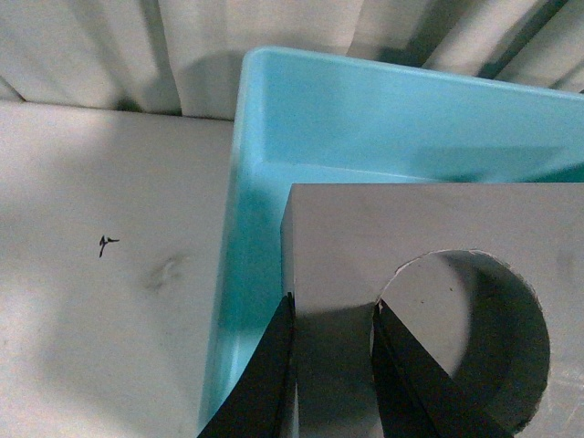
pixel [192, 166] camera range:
280 millimetres.
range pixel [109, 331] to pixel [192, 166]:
130 millimetres.
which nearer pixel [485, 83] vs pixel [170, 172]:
Pixel [485, 83].
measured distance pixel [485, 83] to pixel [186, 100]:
200 millimetres.
